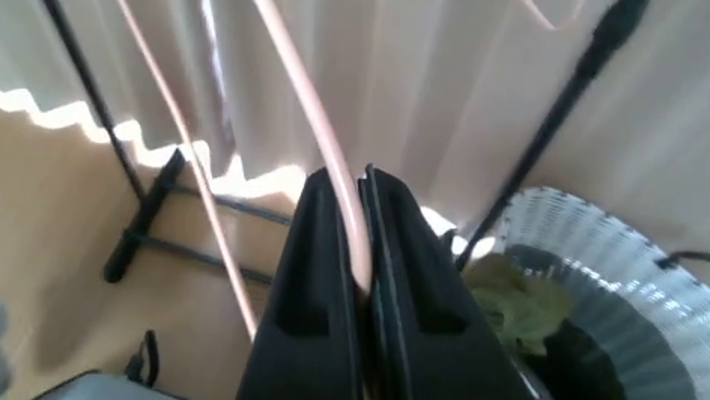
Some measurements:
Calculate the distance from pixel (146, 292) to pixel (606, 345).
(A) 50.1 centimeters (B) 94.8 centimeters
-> (B)
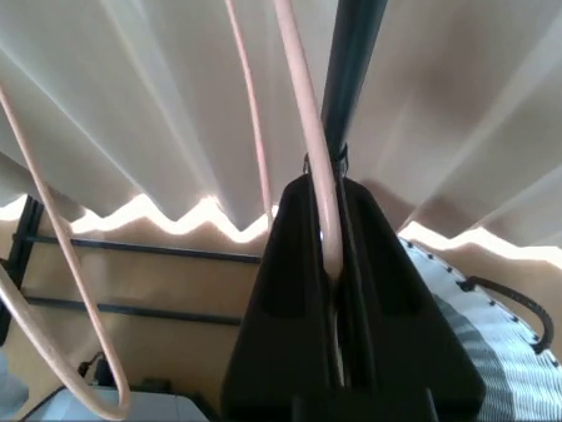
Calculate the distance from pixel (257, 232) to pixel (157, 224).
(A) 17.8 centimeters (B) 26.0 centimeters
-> (B)
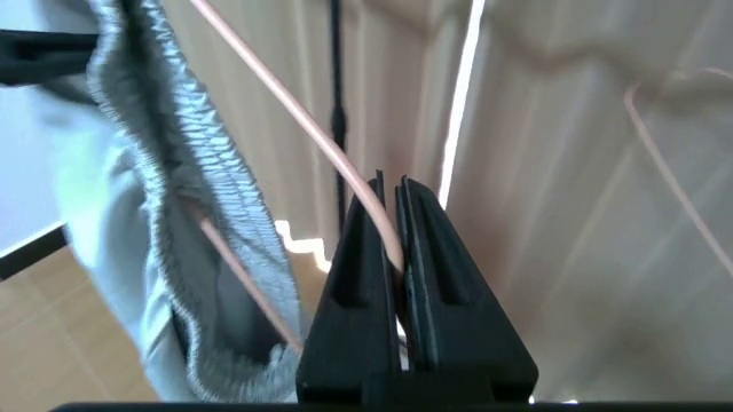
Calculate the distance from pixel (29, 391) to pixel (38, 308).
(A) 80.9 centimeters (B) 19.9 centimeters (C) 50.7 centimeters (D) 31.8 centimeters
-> (D)
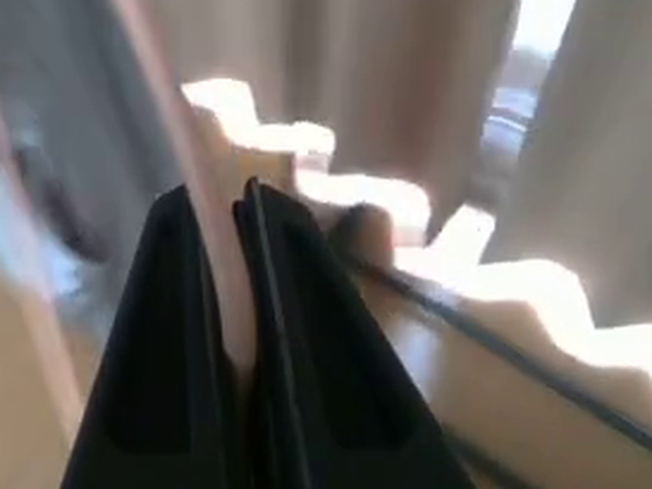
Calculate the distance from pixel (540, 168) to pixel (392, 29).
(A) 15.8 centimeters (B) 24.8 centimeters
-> (B)
